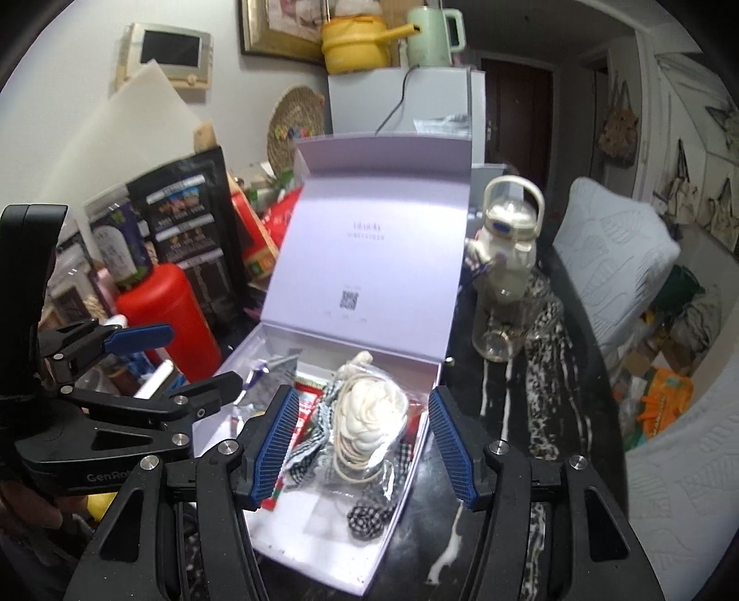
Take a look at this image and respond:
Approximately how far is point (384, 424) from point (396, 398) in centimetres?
2.4

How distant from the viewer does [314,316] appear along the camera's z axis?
318 mm

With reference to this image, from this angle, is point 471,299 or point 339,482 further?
point 471,299

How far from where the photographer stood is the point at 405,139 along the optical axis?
28.2 centimetres

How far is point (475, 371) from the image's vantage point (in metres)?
0.332

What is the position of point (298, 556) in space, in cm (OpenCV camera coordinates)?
(-5.7, 20.8, 17.5)

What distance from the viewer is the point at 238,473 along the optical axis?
0.224 feet

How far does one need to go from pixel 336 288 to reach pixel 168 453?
257 millimetres

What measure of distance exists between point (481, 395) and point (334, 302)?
20.1 centimetres

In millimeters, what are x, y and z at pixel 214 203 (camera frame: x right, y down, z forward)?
(-191, -142, 307)

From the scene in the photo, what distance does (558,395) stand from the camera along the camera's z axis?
284 mm

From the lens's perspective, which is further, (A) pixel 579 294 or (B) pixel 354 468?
(A) pixel 579 294

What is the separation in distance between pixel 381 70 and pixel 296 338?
86.5cm

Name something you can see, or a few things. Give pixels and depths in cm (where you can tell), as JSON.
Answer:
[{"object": "clear handled water jug", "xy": [508, 259]}, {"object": "yellow pot", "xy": [356, 46]}, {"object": "black printed pouch", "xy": [194, 231], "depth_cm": 31.2}, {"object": "red bottle", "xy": [171, 319]}, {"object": "white appliance", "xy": [407, 102], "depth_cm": 69.7}]

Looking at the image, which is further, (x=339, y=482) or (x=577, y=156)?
(x=577, y=156)

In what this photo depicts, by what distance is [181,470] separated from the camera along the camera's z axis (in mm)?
65

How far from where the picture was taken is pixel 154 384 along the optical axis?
0.225 meters

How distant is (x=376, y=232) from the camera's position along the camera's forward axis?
12.45 inches
